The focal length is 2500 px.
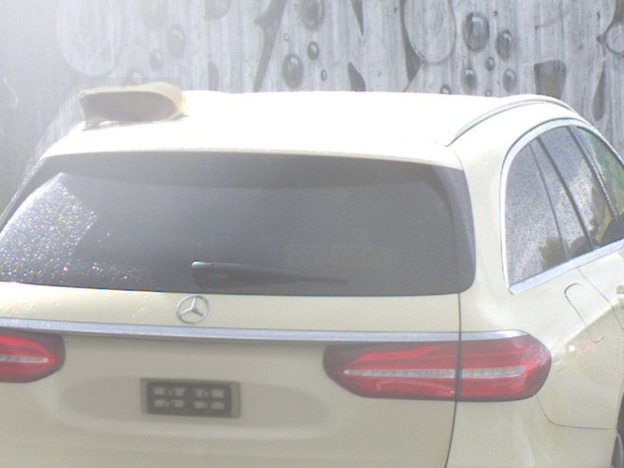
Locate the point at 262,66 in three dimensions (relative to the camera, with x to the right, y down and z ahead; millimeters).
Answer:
(-349, -1166, 17568)

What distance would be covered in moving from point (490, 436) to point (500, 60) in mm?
13928

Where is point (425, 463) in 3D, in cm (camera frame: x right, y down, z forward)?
(26, 53, 581)

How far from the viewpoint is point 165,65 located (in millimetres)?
16743

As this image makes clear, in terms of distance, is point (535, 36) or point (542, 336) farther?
point (535, 36)

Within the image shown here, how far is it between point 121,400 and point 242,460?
32cm

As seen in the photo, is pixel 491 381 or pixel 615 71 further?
pixel 615 71

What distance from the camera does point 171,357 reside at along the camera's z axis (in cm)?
588

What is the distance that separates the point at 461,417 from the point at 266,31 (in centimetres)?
1197

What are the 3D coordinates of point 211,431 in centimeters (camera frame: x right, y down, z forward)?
(-24, 47, 597)

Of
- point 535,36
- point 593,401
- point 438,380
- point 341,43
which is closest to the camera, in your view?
point 438,380

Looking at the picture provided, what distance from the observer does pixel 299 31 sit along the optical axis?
17.8m

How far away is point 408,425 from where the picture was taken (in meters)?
5.83

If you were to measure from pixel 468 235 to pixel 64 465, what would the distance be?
44.1 inches

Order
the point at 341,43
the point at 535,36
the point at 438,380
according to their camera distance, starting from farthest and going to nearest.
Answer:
1. the point at 535,36
2. the point at 341,43
3. the point at 438,380

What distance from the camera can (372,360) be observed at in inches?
229

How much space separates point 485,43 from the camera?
1950 cm

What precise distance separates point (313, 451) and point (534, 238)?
3.14ft

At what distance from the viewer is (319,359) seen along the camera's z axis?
587 cm

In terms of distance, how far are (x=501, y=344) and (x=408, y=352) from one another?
22 cm

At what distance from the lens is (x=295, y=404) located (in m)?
5.89

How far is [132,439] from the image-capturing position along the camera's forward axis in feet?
19.5

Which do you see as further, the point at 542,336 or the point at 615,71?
the point at 615,71
